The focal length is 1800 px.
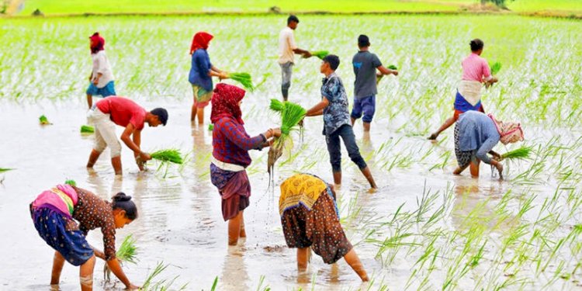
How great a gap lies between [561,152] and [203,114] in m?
5.83

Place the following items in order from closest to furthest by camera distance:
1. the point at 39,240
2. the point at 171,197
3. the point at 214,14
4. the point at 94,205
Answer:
the point at 94,205 < the point at 39,240 < the point at 171,197 < the point at 214,14

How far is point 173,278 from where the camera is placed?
36.8ft

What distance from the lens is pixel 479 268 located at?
11273 millimetres

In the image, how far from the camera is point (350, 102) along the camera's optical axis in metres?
25.8

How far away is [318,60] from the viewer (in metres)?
37.1

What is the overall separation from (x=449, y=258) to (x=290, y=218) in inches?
54.8

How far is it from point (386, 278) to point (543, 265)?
1.01m

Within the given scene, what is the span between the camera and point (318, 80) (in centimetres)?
3103

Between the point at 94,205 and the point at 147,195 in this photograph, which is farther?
the point at 147,195

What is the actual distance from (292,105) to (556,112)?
10.1 meters

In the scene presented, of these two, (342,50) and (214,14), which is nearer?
(342,50)

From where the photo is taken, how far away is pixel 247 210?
14461mm

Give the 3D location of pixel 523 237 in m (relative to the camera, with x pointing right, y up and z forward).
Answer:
(1.63, -0.64, 12.66)

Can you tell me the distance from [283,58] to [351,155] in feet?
29.6

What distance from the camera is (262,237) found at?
13.0 metres

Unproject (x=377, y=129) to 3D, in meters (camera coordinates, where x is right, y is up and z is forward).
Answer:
(1.05, 0.20, 21.83)

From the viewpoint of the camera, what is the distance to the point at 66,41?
44.5 m

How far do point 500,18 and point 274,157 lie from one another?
57.2 m

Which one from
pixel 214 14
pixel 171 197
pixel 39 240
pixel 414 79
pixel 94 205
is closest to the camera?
pixel 94 205

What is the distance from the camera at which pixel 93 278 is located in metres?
11.2

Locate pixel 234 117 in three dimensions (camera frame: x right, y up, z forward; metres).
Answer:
(-0.38, 0.19, 12.05)

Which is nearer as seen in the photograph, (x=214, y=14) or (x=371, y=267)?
(x=371, y=267)
